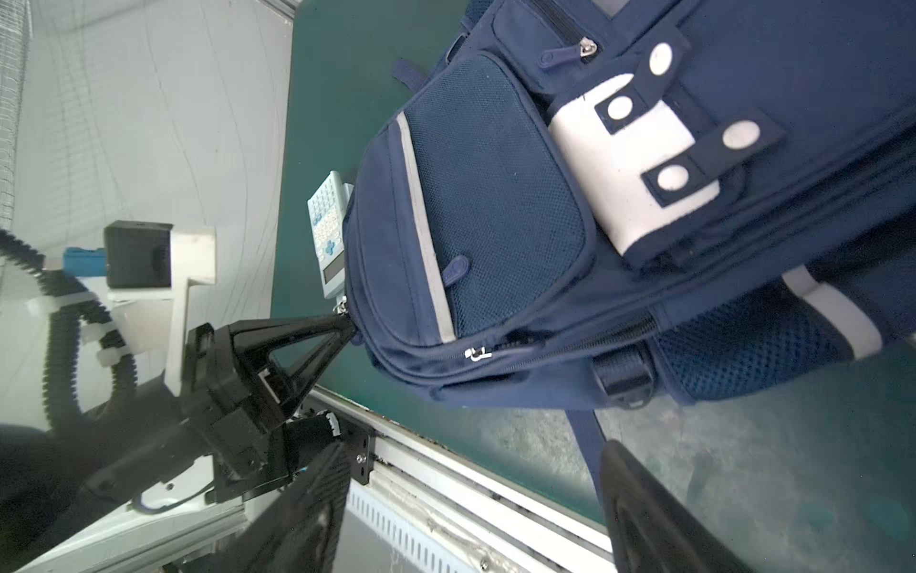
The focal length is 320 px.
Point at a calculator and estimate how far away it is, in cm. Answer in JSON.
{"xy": [329, 199], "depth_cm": 46.5}
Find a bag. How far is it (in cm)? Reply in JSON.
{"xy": [631, 211], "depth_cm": 15.8}
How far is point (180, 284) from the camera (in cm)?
19.5
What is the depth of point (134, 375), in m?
0.200
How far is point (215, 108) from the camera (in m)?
0.607
